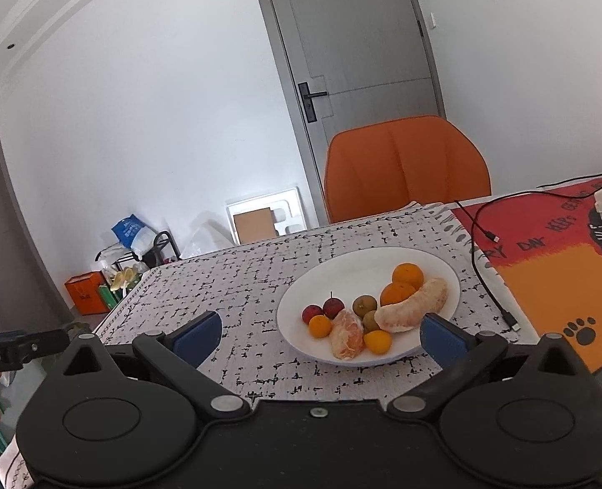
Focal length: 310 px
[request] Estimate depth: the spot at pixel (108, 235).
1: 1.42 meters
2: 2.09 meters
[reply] 2
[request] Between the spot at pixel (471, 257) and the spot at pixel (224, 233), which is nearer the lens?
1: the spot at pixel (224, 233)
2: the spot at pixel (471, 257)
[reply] 2
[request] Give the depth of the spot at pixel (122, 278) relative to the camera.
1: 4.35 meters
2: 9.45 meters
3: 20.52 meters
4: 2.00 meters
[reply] 4
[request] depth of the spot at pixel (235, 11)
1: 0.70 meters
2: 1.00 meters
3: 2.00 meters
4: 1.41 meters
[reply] 4
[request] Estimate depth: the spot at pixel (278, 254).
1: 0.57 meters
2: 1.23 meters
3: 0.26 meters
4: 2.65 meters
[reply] 1
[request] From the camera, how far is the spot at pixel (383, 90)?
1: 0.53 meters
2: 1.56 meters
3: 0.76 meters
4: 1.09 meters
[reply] 2
